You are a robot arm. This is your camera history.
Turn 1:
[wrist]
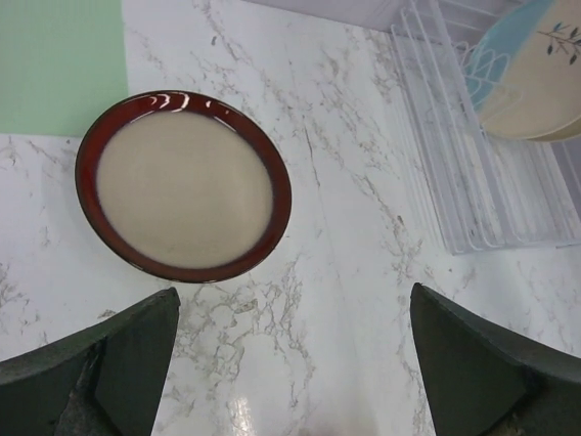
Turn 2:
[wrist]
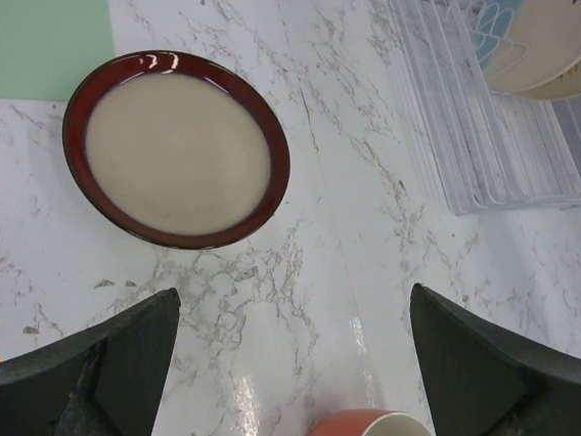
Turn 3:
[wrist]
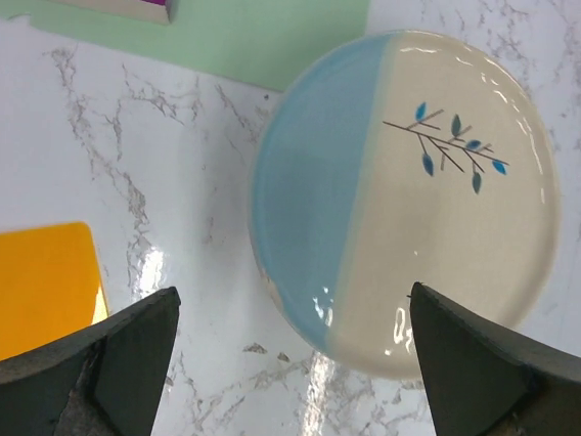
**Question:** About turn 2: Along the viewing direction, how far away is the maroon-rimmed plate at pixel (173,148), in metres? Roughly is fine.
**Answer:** approx. 0.38 meters

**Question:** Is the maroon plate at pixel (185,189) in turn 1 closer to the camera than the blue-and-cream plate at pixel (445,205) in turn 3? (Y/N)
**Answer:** N

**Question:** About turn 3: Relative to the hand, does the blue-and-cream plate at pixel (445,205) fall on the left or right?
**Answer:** right

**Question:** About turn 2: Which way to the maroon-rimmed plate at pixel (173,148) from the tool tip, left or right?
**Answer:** left

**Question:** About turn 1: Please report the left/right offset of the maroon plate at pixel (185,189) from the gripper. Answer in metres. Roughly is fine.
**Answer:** left 0.11 meters

